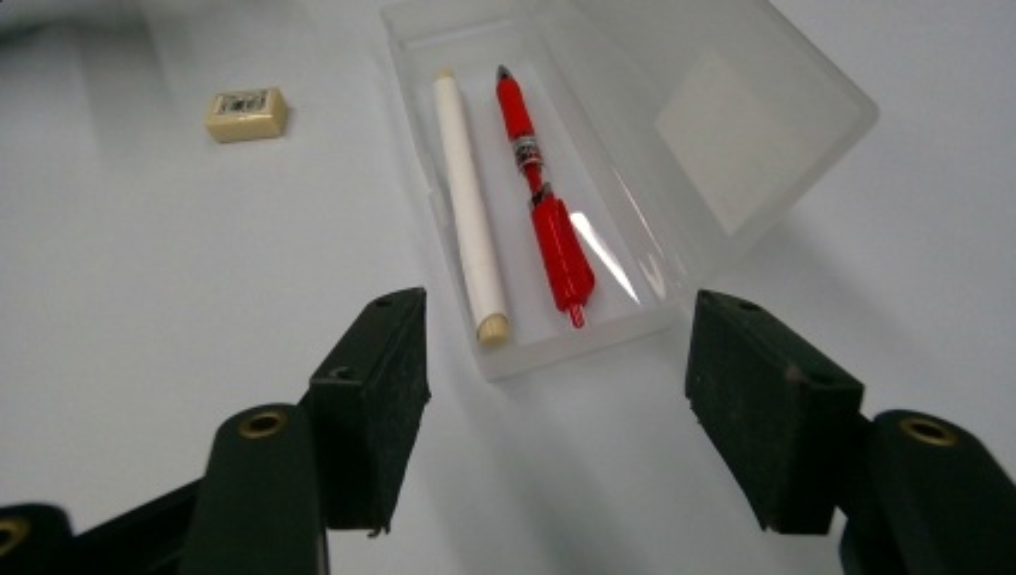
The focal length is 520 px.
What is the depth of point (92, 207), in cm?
23.3
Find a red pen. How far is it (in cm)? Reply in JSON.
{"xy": [540, 200], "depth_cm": 20.4}
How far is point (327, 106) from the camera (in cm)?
25.6
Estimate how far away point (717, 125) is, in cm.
15.8
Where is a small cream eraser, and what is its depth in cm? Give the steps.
Pixel: (245, 116)
Opposite edges: (204, 120), (287, 111)
Apparent size = √((287 − 204)² + (120 − 111)²) = 83 px
Actual size ≈ 3.7 cm
Depth = focal length × actual size / apparent size = 520 × 3.7 / 83 = 23.2 cm
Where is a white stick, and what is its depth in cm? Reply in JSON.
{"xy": [468, 204], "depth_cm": 20.1}
